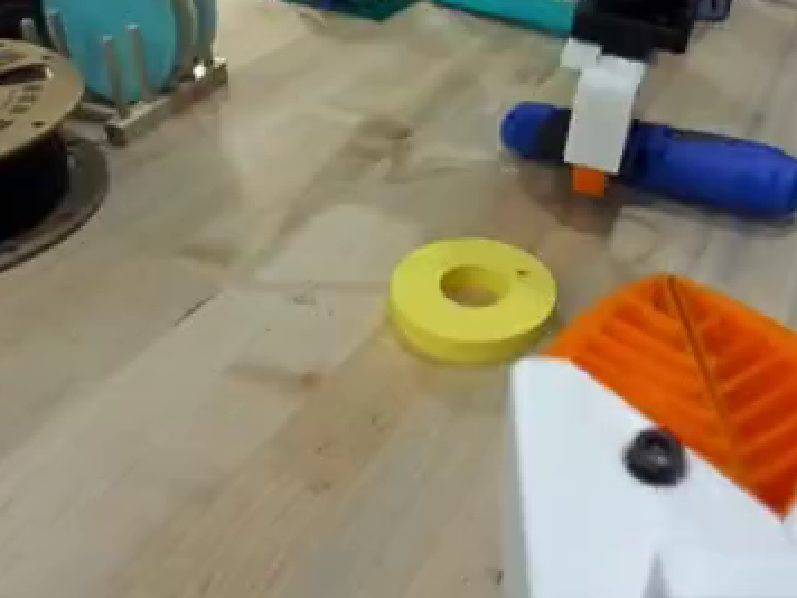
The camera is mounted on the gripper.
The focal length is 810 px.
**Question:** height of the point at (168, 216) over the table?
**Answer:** It's 0.000 meters up.

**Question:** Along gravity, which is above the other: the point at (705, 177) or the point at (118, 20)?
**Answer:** It's the point at (118, 20).

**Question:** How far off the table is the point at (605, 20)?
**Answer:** Its height is 0.128 meters.

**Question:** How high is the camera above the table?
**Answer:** It's 0.283 meters up.

